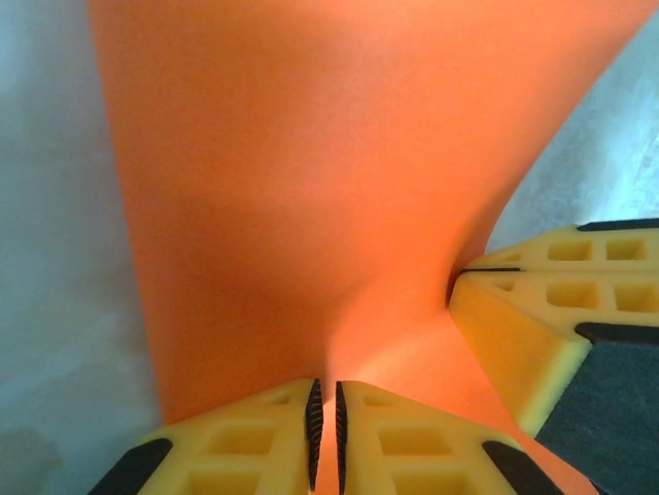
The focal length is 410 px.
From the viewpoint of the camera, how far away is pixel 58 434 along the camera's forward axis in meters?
0.061

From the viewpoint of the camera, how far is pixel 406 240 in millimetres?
101

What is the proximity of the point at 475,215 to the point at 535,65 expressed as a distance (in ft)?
0.151

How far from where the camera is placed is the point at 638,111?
17.5 cm

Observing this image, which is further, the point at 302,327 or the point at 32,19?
the point at 302,327

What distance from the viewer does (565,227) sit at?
11.7 cm

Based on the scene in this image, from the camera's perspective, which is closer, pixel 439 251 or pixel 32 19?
pixel 32 19

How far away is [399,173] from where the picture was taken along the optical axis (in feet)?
0.304

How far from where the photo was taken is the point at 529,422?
97 mm

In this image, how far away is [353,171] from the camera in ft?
0.276

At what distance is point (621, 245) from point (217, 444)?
108mm

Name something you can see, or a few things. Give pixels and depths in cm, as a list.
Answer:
- paper (310, 186): 7.8 cm

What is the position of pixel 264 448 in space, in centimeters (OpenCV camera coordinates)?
(-1.0, 3.4, 7.0)

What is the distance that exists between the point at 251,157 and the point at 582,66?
124mm

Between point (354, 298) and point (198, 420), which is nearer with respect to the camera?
point (198, 420)

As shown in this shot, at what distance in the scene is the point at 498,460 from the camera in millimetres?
59

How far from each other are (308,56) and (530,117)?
0.082 m

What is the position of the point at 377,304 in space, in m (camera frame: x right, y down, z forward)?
(0.014, 0.013, 0.101)
